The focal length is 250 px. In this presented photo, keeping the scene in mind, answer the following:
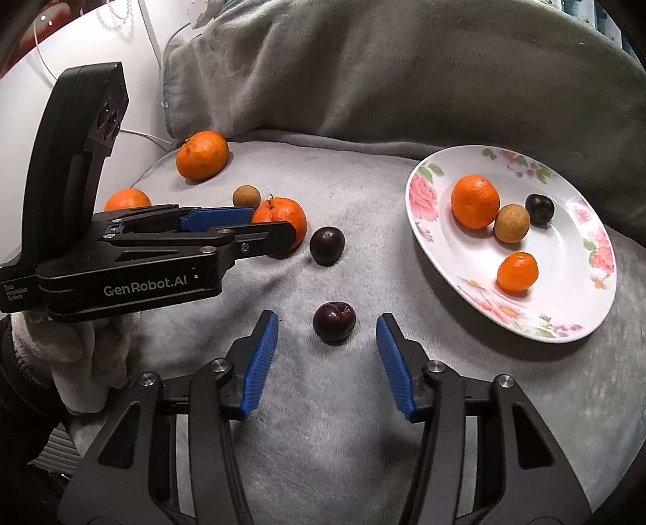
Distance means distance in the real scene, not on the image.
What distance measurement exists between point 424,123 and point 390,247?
14.0 cm

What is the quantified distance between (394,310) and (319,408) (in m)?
0.069

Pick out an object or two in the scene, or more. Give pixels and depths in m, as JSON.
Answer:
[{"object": "dark round plum", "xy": [334, 321], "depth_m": 0.122}, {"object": "grey blanket", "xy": [363, 404], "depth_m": 0.106}]

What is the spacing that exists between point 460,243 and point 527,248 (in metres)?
0.059

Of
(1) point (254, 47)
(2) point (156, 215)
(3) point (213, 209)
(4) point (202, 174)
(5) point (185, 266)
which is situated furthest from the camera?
(4) point (202, 174)

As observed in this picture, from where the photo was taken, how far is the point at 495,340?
0.362ft

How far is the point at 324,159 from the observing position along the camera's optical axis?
0.819 ft

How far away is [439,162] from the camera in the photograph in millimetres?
175

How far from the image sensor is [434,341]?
120 millimetres

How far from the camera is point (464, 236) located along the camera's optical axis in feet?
0.509

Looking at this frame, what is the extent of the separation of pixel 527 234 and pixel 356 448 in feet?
0.610

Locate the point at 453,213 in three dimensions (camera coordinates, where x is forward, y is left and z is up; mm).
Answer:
(159, -92, 30)

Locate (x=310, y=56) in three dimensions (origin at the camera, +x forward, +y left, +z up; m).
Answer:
(0.195, 0.015, 0.204)

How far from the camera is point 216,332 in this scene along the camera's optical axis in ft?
0.480

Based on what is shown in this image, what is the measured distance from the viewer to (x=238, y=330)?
0.478 ft

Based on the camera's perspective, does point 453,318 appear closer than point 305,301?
Yes

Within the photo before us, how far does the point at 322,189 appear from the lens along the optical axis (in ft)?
0.716
